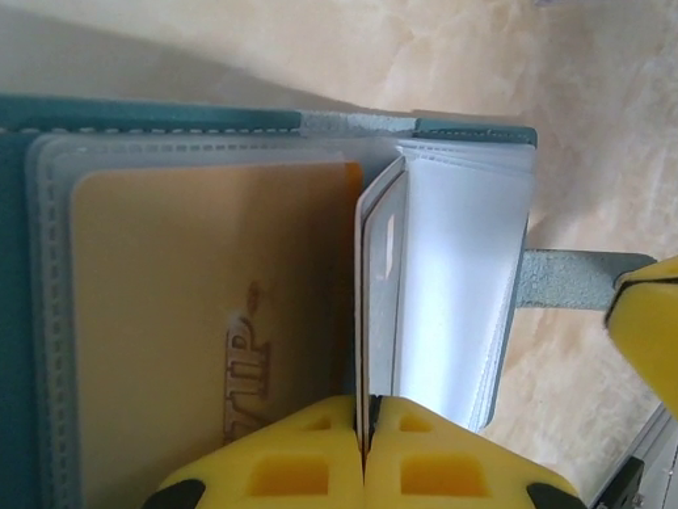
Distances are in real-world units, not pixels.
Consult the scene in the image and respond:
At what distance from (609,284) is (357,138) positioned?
0.341ft

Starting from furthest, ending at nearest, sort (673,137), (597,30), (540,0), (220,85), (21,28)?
(673,137)
(597,30)
(540,0)
(220,85)
(21,28)

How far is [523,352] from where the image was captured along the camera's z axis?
8.04 inches

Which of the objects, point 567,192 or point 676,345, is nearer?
point 676,345

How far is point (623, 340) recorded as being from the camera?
0.382 feet

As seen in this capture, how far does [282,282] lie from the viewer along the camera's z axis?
98 millimetres

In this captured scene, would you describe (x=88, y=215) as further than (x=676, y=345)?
No

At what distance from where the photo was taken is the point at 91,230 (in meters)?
0.070

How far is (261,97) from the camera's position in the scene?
0.092 metres

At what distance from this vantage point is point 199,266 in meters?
0.083

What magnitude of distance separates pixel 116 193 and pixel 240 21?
0.037 m

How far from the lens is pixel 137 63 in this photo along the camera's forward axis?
0.250 ft

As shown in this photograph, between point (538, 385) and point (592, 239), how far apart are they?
0.227 feet

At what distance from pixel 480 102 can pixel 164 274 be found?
0.100 metres

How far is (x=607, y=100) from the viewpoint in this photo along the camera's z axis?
202mm

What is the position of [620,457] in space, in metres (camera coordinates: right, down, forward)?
(0.214, 0.154, 0.384)

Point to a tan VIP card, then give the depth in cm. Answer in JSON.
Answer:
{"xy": [199, 339], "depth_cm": 8.6}

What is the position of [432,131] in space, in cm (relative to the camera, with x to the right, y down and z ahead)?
(2.3, -3.1, 12.7)
